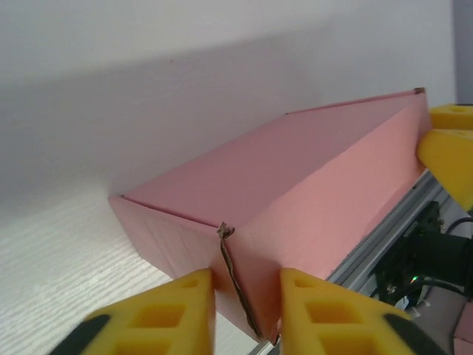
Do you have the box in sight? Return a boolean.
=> true
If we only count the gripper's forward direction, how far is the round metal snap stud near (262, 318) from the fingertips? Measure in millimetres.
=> The camera can't see the round metal snap stud from here.
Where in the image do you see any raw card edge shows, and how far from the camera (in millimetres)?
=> (247, 310), 82 millimetres
